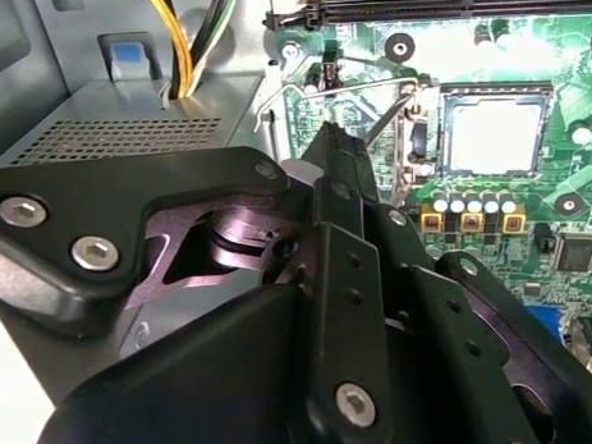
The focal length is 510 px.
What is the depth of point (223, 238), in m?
0.112
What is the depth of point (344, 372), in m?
0.067
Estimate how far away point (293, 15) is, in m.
0.183
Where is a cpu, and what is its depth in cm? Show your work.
Position in the image: (495, 134)
Edges: (443, 133), (541, 133)
Span in pixels = 541 - 443 = 98 px
Physical span: about 3.9 cm
Distance from the camera = focal length * physical span / span in pixels = 510 * 3.9 / 98 = 20.3 cm
